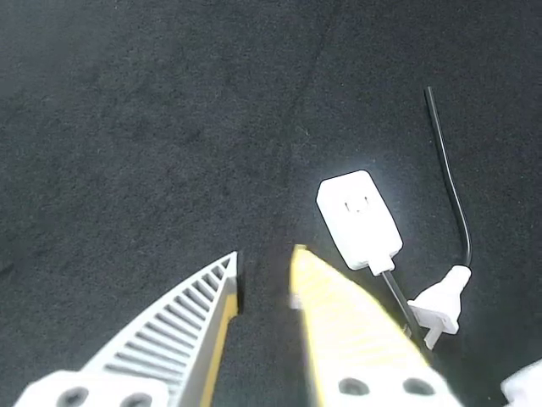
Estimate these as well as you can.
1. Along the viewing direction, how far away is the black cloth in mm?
Approx. 252 mm
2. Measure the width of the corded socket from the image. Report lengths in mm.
Approx. 34 mm
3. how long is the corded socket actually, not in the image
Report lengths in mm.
Approx. 55 mm
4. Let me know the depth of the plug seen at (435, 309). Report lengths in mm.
Approx. 184 mm
